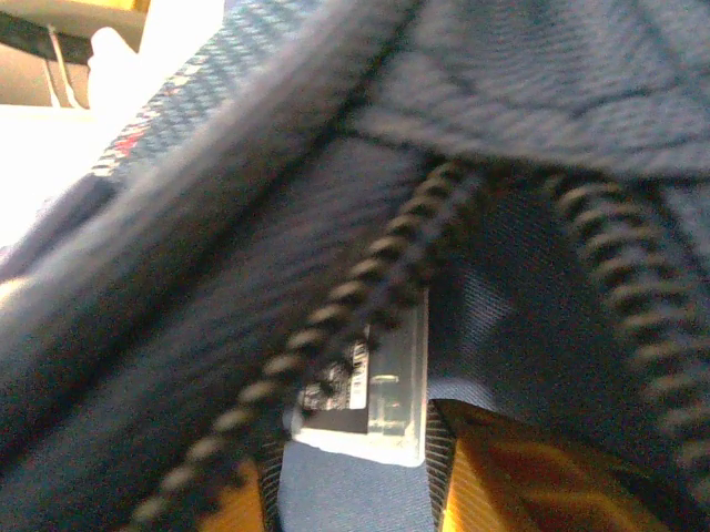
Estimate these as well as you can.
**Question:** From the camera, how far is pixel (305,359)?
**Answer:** Around 60 mm

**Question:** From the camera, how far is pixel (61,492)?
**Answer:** Around 48 mm

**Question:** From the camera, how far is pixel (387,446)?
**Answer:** Around 90 mm

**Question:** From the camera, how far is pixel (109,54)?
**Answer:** Around 495 mm

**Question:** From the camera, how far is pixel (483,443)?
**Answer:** Around 72 mm

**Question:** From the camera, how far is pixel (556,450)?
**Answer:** Around 69 mm

